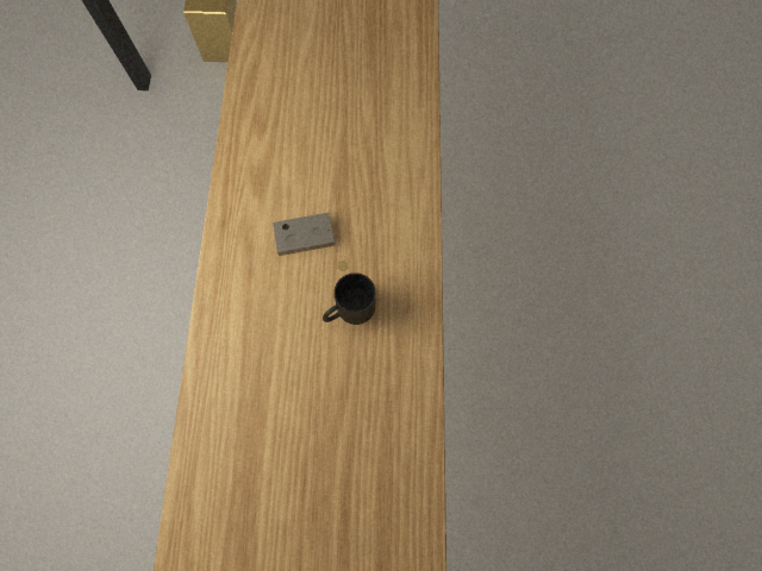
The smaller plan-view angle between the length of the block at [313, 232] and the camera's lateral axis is 12°.
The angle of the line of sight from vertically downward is 19°.
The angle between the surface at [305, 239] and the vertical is 90°.
